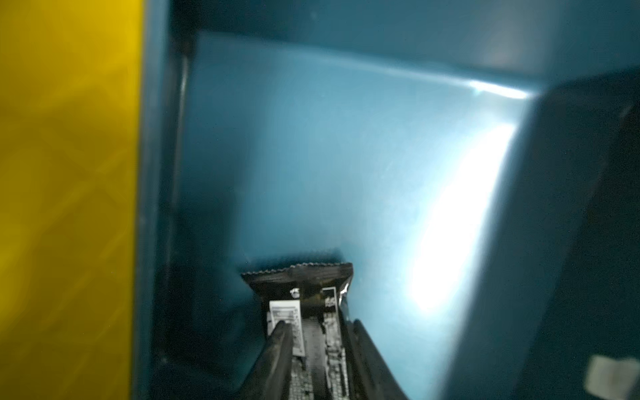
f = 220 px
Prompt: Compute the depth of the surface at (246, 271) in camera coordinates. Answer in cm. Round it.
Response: Approximately 12 centimeters

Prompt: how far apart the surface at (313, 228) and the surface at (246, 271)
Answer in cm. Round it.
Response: Approximately 4 centimeters

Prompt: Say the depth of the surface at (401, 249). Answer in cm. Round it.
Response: Approximately 11 centimeters

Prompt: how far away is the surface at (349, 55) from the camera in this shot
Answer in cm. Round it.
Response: Approximately 10 centimeters

